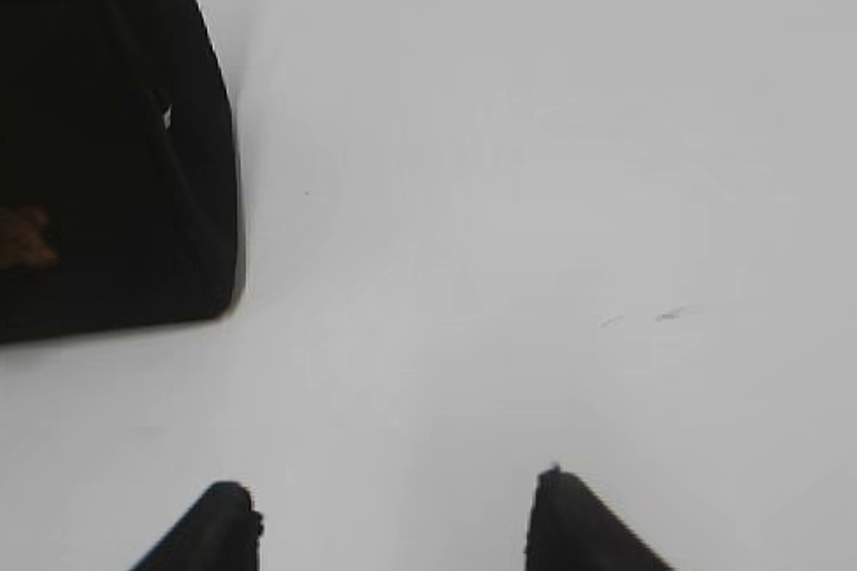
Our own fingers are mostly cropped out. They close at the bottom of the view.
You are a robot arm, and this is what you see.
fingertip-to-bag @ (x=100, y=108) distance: 253 millimetres
